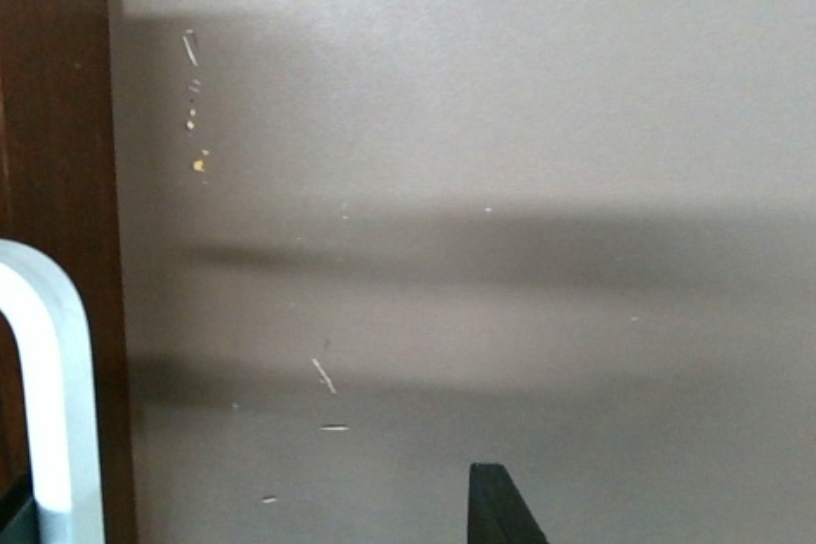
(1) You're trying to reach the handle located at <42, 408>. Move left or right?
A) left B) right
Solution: A
